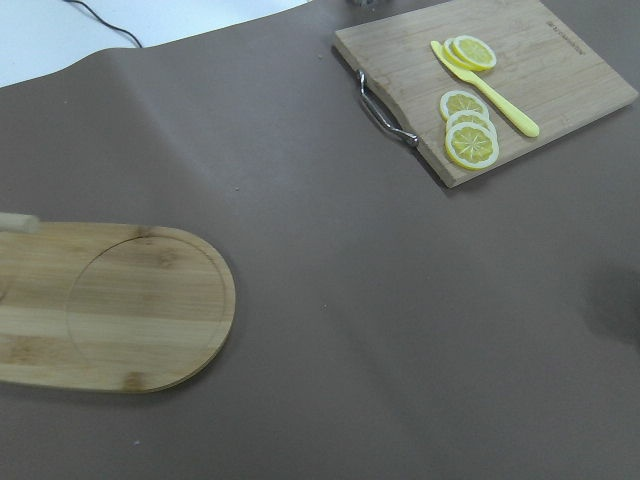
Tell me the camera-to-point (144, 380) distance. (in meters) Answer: 0.343
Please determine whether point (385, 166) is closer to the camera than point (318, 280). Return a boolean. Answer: False
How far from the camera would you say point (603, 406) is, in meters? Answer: 0.397
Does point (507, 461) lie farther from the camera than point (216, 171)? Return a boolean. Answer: False
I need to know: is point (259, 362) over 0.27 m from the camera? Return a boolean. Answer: True
